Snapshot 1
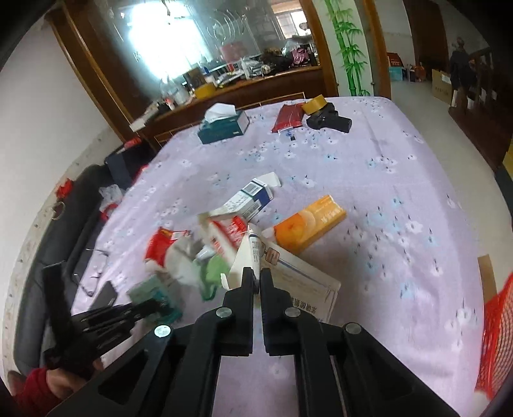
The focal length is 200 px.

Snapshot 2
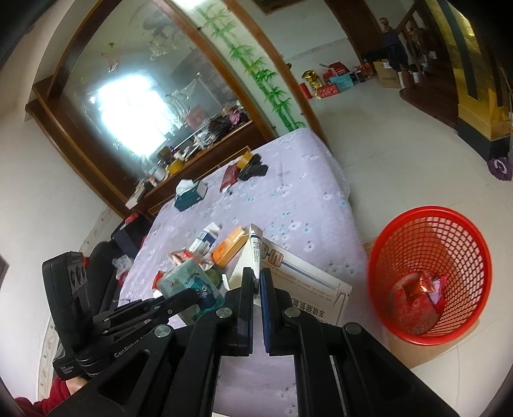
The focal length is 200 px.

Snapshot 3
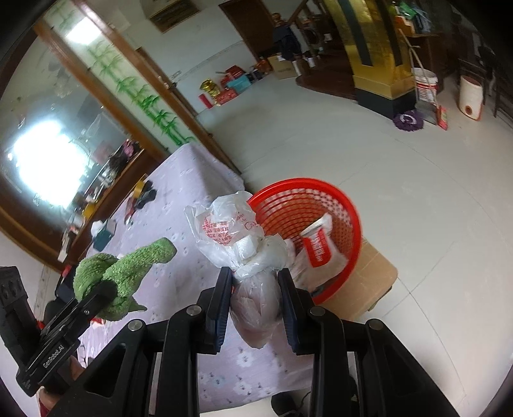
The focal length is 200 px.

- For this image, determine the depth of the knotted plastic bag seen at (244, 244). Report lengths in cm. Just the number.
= 10.3
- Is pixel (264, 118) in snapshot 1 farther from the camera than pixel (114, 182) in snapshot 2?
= no
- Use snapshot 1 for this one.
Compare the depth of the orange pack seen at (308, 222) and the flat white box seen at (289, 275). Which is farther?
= orange pack
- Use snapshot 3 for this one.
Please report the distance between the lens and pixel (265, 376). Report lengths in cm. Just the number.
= 18.9
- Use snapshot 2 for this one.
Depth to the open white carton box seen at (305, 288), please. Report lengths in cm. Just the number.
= 14.9
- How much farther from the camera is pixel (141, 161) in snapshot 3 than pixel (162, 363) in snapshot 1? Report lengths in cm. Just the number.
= 87.5
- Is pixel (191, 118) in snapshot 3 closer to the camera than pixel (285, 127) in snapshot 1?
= no
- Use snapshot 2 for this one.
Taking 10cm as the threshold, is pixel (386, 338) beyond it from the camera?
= yes
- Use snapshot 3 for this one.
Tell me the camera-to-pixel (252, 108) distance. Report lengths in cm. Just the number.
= 255.9
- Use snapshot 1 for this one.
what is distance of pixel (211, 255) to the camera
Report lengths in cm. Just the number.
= 24.9
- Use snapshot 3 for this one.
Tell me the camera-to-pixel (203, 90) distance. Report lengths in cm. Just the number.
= 350.5
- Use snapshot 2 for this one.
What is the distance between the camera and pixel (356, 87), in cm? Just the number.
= 270.1
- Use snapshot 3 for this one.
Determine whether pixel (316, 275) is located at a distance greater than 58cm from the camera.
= no
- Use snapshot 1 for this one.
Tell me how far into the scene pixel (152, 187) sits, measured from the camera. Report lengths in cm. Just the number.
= 54.5
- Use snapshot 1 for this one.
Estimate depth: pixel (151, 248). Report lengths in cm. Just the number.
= 32.4
